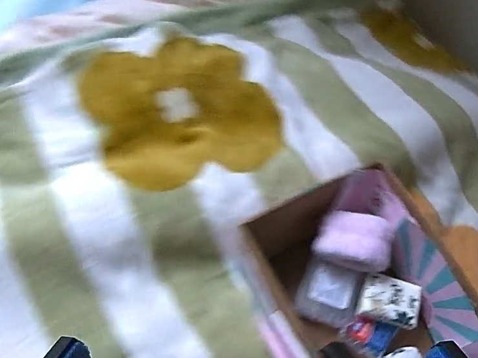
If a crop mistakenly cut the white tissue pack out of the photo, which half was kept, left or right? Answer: left
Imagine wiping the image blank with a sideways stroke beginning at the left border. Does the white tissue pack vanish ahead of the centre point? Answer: no
